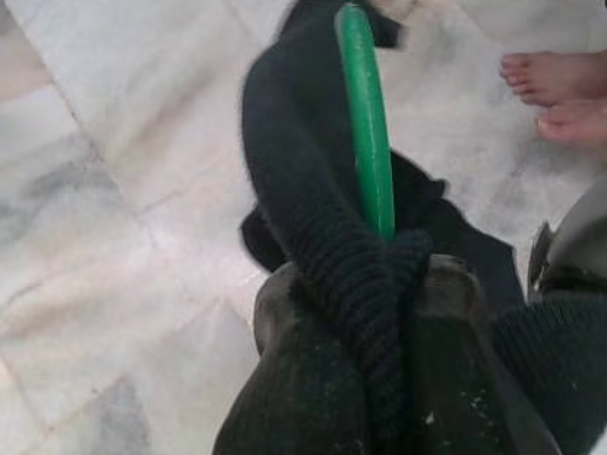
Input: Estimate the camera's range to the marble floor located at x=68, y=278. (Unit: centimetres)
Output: ~84.7 centimetres
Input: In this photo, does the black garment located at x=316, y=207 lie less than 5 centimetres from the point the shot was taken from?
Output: no
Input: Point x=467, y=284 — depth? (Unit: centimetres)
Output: ~8.3 centimetres
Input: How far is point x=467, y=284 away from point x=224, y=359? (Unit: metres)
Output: ~0.737 metres
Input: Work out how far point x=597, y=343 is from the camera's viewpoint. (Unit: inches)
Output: ~3.8 inches
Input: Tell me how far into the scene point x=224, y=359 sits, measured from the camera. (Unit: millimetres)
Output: ~788 millimetres
